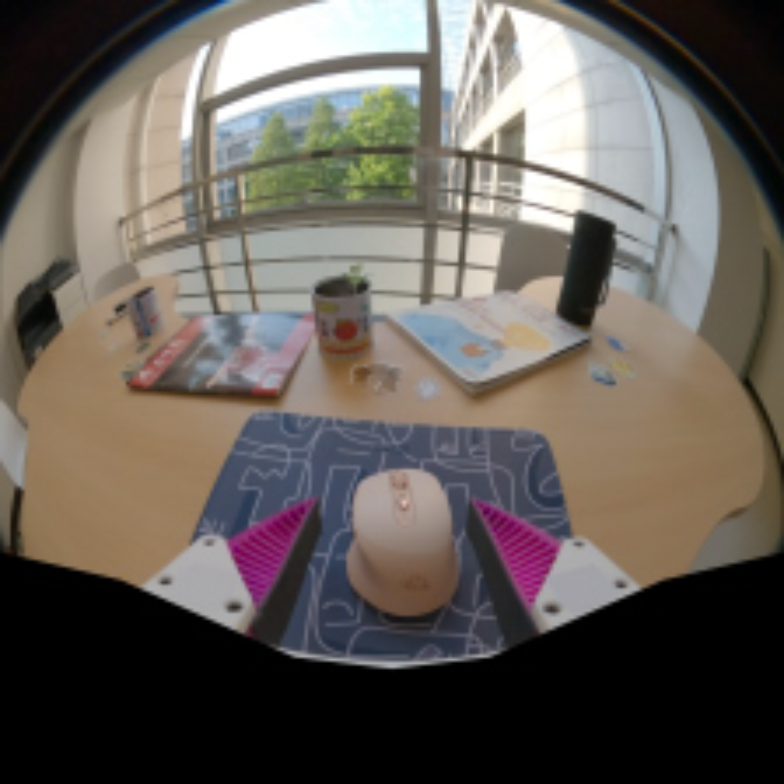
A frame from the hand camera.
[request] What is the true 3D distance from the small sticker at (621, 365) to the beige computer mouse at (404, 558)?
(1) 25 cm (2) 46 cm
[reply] 2
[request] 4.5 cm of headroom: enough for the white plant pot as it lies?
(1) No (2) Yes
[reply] 1
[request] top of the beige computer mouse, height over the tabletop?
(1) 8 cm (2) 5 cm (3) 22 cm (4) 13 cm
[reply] 2
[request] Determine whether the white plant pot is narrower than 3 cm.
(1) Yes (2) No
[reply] 2
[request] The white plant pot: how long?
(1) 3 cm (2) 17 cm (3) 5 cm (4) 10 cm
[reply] 4
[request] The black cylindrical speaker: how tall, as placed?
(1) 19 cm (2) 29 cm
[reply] 1
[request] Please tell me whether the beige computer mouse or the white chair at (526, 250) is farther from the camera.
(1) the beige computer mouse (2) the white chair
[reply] 2
